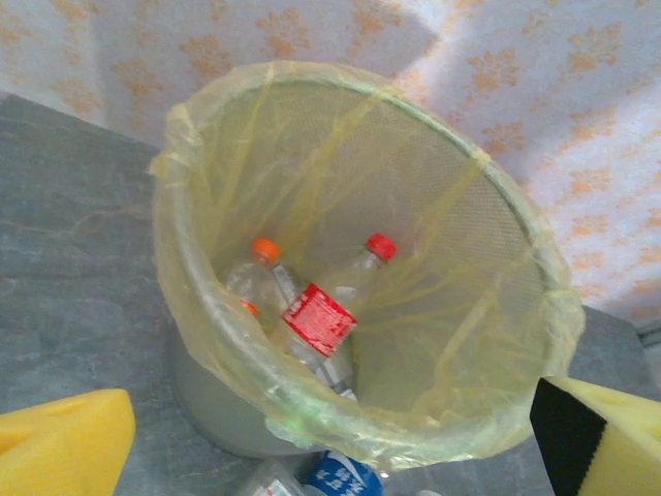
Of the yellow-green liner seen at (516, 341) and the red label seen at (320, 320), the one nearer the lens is the yellow-green liner.
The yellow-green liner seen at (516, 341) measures 251 millimetres across.
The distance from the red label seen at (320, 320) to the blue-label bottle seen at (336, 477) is 146 millimetres.
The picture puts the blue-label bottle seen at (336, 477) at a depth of 372 millimetres.
